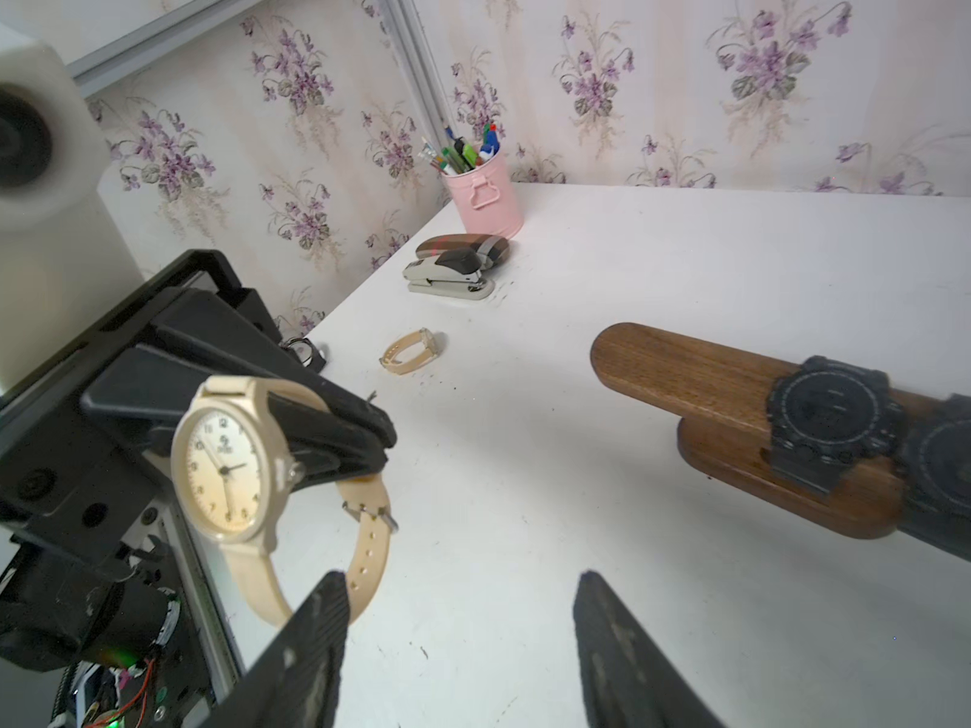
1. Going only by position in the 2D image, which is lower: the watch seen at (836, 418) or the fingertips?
The fingertips.
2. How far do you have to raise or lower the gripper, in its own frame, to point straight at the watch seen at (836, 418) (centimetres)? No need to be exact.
3 centimetres down.
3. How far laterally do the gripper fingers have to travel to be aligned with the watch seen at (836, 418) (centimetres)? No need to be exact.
20 centimetres to the right.
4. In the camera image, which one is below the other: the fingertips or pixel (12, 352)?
The fingertips.
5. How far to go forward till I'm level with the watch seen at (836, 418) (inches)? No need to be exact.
5 inches.
